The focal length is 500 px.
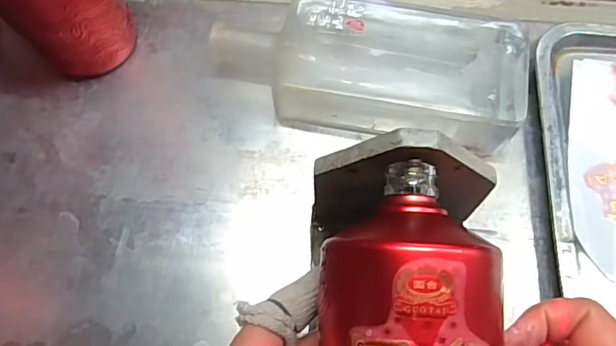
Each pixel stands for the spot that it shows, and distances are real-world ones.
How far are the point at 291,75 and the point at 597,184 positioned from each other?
23.5 centimetres

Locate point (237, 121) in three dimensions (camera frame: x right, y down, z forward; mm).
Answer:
(-54, -40, 385)

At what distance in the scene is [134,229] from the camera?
13.83 inches

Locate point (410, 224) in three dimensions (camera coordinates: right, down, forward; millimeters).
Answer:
(49, 24, 234)

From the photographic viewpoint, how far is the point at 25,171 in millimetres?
370

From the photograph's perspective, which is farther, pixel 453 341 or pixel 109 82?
pixel 109 82

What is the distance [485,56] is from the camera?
347mm

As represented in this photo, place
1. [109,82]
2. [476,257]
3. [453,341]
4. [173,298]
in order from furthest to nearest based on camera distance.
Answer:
1. [109,82]
2. [173,298]
3. [476,257]
4. [453,341]

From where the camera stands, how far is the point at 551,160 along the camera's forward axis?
0.347 meters

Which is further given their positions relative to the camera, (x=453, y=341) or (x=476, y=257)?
(x=476, y=257)

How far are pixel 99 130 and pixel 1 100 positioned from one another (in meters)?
0.086

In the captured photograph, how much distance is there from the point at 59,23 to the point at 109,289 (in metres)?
0.189

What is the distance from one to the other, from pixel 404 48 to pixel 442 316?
21.3cm

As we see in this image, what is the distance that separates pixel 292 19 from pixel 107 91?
0.520 feet

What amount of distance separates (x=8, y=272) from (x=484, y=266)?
11.98 inches

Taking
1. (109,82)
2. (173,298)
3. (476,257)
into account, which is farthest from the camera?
(109,82)

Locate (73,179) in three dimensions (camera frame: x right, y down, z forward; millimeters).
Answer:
(-170, 4, 369)

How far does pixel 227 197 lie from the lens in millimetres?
358

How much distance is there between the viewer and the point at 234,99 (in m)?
0.392

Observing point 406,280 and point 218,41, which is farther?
point 218,41

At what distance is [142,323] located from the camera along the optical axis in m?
0.324

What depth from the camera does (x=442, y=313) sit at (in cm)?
19.0

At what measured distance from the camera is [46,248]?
0.347 m
